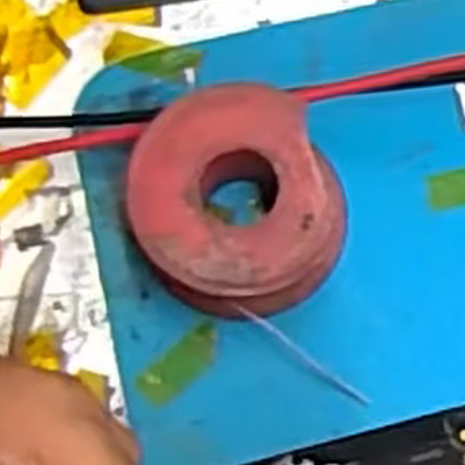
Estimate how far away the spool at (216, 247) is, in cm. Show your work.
Edges: (234, 83), (234, 317)
Actual span ≈ 5.8 cm
Span in pixels = 317 − 83 = 234 px
Focal length ≈ 1200 px
Distance = focal length × actual span / span in pixels = 1200 × 5.8 / 234 = 29.7 cm
